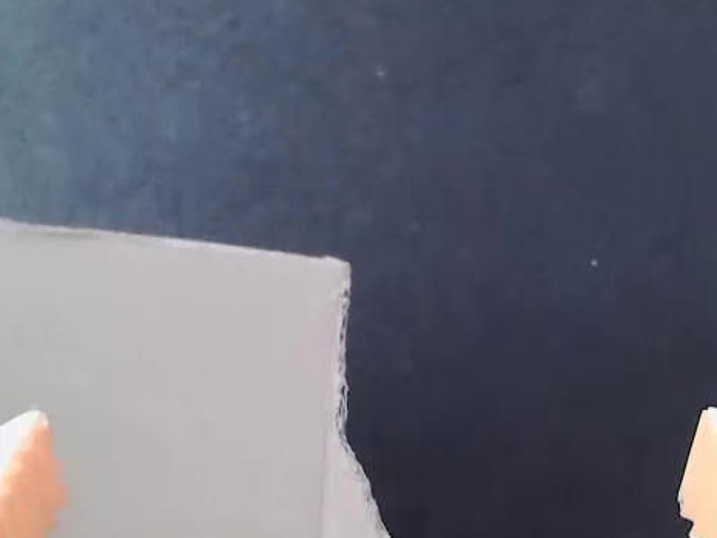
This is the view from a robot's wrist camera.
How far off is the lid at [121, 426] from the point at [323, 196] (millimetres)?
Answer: It comes to 170 mm.
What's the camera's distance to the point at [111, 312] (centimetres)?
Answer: Close to 19.2 cm.
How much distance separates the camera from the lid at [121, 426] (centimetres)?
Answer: Close to 19.9 cm.
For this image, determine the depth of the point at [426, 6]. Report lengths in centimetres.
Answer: It's 36.6 cm away.
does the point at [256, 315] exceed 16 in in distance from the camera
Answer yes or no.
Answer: no
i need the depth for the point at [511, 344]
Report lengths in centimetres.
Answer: Estimated at 31.5 cm.
